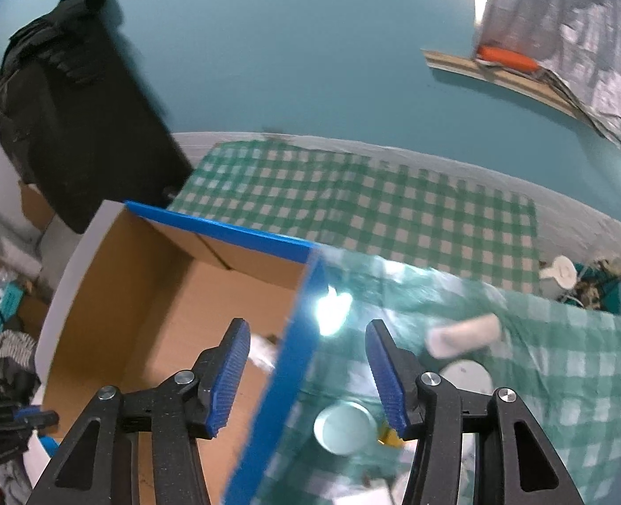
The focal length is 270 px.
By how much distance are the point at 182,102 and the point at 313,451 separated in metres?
1.094

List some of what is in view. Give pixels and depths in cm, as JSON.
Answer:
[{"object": "white round container", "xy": [469, 376], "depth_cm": 18.8}, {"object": "shelf", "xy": [495, 77], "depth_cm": 38.4}, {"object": "round lidded jar", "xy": [346, 428], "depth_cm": 16.0}, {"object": "white bottle", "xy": [464, 336], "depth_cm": 19.9}]

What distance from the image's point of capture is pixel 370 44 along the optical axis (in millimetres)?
476

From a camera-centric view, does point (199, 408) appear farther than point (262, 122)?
No

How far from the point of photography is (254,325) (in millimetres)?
271

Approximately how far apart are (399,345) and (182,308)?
24.5 cm

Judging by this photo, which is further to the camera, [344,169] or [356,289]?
[344,169]

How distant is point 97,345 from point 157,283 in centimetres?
11.6

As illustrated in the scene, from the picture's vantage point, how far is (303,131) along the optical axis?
815mm

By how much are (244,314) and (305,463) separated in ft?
0.546

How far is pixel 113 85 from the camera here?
66.6cm

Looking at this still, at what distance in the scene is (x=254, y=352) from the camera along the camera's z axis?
0.235 m

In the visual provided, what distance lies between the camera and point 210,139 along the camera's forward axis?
99.5 cm

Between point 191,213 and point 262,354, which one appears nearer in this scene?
point 262,354

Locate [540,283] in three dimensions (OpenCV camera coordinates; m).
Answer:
(0.631, 0.080, 0.547)

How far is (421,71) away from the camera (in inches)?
19.27

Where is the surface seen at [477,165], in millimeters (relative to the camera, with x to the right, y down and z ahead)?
(478, -250, 648)

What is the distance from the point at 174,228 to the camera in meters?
0.244
